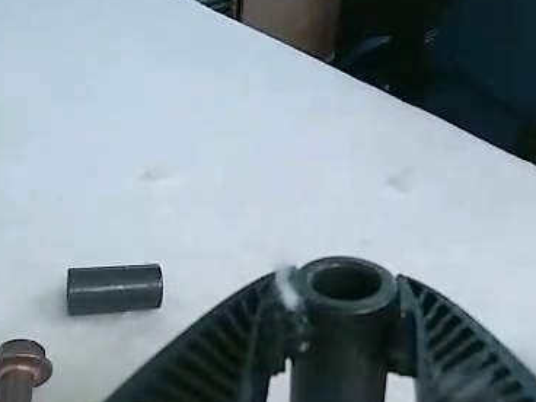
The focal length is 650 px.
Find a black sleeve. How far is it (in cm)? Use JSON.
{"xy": [341, 356], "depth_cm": 12.3}
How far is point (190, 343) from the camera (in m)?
0.11
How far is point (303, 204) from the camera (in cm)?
38.7
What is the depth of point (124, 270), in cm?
28.7
